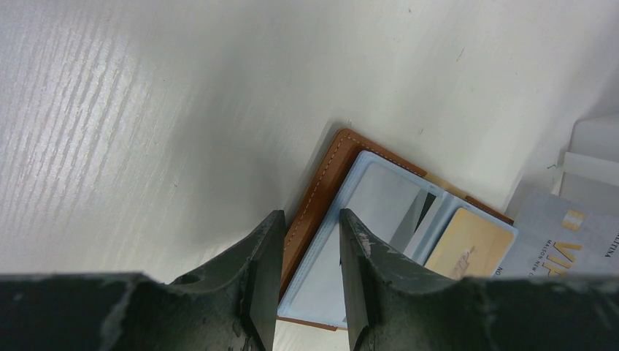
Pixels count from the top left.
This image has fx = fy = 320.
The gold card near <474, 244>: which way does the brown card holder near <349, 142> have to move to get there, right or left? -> Right.
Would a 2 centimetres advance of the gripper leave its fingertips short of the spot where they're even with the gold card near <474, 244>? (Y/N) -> N.
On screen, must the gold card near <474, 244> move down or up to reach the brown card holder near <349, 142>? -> Up.
